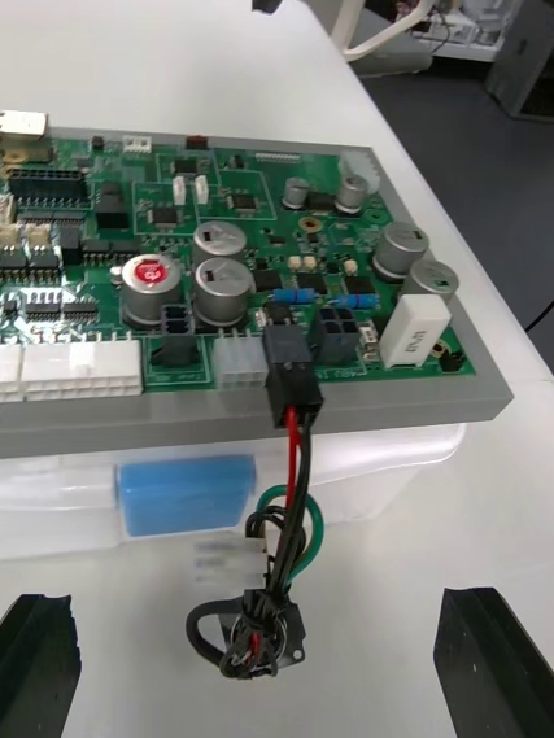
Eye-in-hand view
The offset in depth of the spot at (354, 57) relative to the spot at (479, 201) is -76.4 cm.
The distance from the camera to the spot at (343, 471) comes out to 21.6 cm.
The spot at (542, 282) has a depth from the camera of 200.5 cm.
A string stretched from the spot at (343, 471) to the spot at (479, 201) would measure 243.0 cm.
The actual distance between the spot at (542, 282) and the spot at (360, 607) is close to 205.6 cm.
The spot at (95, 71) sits 62.7 cm from the camera.
